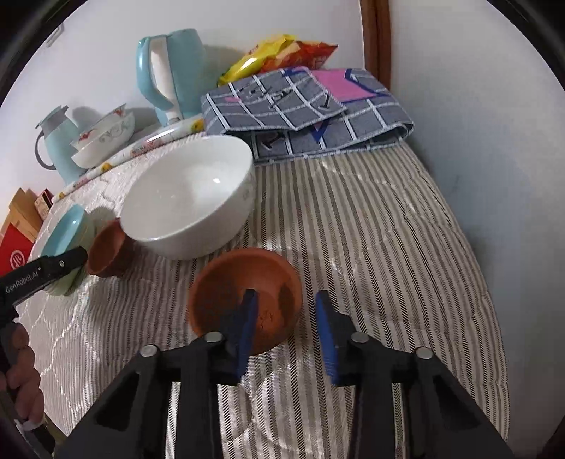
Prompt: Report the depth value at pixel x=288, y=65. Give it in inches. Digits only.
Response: 9.9

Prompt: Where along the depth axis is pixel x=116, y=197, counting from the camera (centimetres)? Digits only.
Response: 26.8

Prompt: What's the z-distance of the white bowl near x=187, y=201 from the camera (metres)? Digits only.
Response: 0.199

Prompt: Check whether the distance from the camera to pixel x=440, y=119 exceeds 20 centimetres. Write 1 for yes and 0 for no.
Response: 1

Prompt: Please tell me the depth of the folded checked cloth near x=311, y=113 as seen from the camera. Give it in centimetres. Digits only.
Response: 23.6

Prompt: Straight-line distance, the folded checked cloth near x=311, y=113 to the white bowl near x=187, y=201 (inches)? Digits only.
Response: 7.1

